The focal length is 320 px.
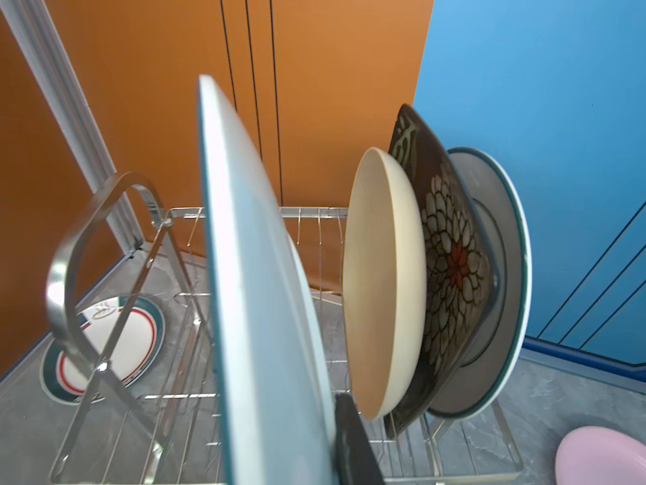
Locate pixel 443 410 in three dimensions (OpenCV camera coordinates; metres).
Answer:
(0.084, 0.110, 0.232)

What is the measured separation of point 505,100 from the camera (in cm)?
40.0

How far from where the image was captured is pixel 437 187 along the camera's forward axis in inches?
9.38

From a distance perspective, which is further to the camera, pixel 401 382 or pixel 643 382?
pixel 643 382

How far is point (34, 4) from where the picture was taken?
482mm

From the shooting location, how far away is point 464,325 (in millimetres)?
178

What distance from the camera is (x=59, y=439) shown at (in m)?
0.500

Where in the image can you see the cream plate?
[385,287]

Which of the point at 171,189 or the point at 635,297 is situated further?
the point at 171,189

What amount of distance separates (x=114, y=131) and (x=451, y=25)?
0.619 m

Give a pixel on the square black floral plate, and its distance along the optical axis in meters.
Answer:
[449,268], 0.216 meters

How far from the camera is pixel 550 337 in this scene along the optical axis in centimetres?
62.9

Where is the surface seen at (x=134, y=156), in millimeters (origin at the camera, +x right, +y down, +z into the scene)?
(-393, -167, 651)

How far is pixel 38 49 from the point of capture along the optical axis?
0.513 m

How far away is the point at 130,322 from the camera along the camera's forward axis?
634 millimetres

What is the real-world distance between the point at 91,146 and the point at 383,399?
2.378ft

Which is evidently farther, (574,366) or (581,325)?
(574,366)

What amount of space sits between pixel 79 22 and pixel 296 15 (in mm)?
373

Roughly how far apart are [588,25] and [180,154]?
624 millimetres

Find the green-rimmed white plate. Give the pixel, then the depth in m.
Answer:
(509, 257), 0.193 m
